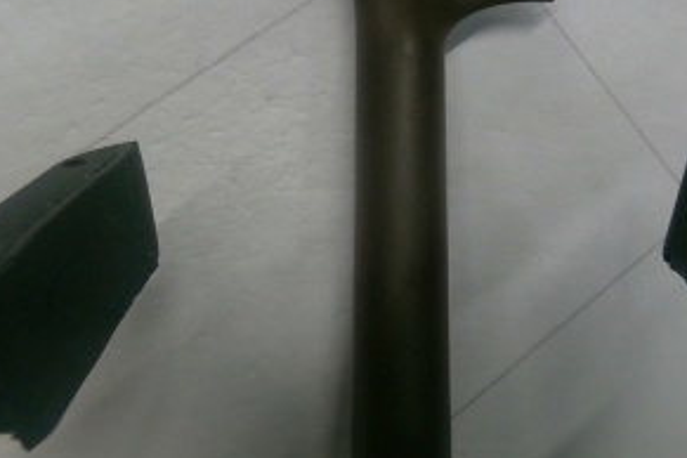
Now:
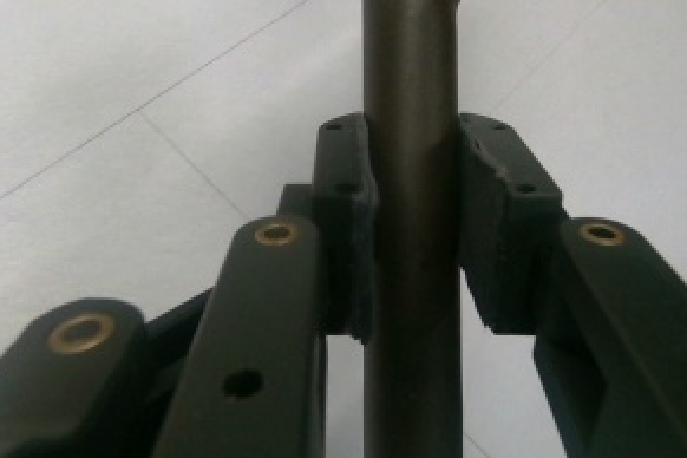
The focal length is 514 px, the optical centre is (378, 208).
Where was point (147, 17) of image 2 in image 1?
out of view
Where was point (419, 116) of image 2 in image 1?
moved
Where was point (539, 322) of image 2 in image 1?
on the gripper
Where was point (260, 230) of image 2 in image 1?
on the gripper
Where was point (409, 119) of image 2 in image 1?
moved
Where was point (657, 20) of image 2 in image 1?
out of view
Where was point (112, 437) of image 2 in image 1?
on the gripper
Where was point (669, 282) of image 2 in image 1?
on the gripper
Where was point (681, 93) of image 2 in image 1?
out of view
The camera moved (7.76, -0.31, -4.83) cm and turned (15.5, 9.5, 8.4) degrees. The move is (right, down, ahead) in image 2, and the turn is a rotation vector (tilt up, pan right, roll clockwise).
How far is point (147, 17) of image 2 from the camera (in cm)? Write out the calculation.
Same point in image 1: out of view, so can't triangulate
Depth by eye ≈ 20.3 cm
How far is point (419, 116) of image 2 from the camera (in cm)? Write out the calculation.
Same point in image 1: it moved, so can't triangulate
Depth by eye ≈ 9.8 cm
